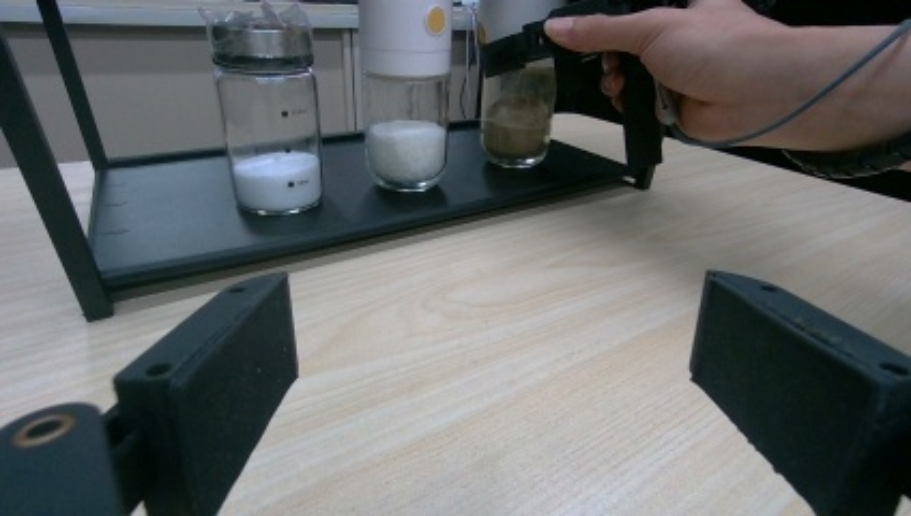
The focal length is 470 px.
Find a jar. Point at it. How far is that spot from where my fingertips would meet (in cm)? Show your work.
Where the fingertips would meet: pixel (494, 289), depth ≈ 11.4 cm
Jar: pixel (261, 44), depth ≈ 24.6 cm
Ahead = object depth − fingertip depth = 24.6 − 11.4 = 13.2 cm
Right of the fingertips ≈ -11.3 cm
Down from the fingertips ≈ -12.1 cm
Straight-line distance = √(ahead² + right² + down²) = √(13.2² + (-11.3)² + (-12.1)²) = 21.2 cm
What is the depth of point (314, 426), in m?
0.16
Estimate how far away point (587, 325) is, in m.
0.22
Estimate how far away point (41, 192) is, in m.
0.18
